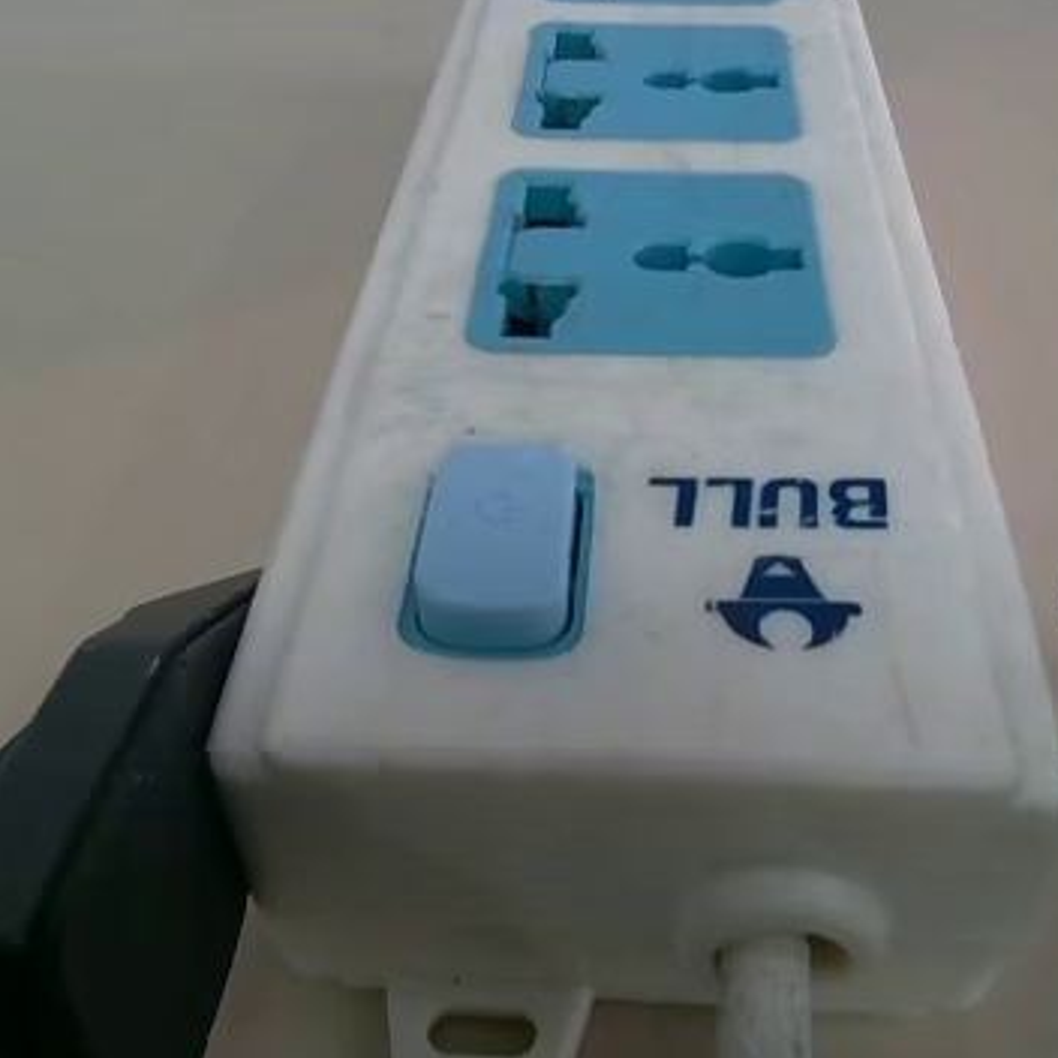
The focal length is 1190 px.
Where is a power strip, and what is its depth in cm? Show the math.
Position in the image: (647, 449)
Opposite edges: (262, 583), (970, 391)
Span in the image = sqrt((970 - 262)**2 + (583 - 391)**2) = 734 px
Real span ~ 5.7 cm
Depth = focal length * real span / span in the image = 1190 * 5.7 / 734 = 9.2 cm
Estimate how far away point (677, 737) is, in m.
0.072
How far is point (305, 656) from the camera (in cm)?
7.7
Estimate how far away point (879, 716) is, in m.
0.073
